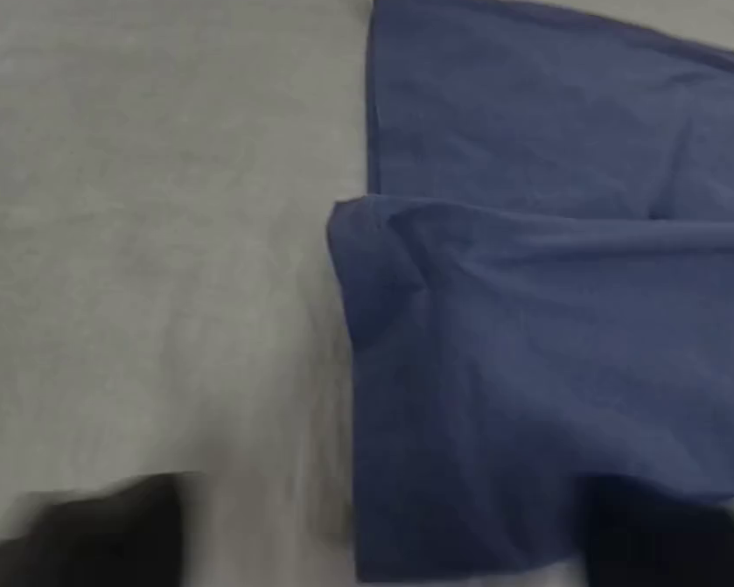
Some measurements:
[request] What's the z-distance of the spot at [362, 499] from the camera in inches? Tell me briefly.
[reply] Looks like 5.5 in.
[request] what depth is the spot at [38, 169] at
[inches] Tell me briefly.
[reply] About 8.3 in from the camera.
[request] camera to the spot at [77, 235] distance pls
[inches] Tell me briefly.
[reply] It's about 7.5 in away.
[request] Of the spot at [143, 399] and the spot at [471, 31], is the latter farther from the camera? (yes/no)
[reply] Yes
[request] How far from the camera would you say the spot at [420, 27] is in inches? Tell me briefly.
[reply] Maybe 11.4 in.
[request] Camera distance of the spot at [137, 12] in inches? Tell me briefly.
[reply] Its depth is about 12.2 in.
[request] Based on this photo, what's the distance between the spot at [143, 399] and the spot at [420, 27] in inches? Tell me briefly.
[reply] About 10.7 in apart.
